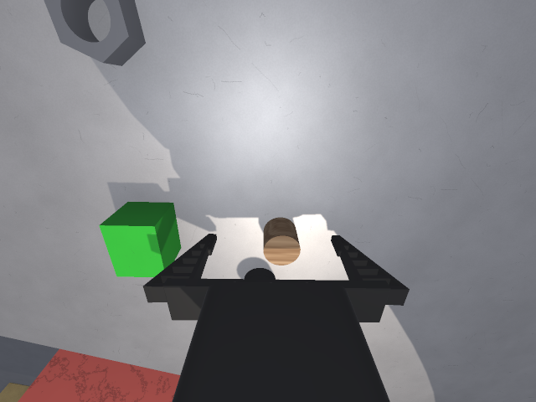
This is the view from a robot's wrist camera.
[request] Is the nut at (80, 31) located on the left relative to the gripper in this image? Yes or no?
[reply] Yes.
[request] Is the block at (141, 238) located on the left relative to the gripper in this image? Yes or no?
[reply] Yes.
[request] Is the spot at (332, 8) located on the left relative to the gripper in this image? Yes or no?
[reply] No.
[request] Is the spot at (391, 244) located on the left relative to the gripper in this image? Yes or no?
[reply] No.
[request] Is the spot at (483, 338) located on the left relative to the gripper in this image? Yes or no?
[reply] No.
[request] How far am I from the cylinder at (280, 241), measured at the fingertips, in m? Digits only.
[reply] 0.018
